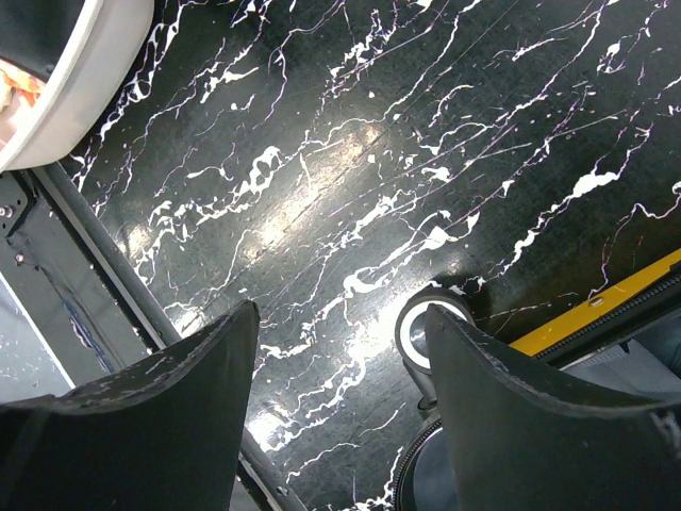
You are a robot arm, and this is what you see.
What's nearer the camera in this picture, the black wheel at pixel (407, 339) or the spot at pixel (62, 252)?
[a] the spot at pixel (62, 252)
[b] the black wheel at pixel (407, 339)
[b]
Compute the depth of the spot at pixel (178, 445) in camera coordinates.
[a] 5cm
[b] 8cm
[b]
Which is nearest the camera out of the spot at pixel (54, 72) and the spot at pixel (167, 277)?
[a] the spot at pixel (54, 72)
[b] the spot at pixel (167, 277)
[a]
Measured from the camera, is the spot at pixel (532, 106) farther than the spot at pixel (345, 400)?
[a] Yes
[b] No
[b]
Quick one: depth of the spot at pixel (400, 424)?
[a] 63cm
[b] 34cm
[b]
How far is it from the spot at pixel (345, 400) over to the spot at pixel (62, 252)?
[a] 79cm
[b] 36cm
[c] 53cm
[b]
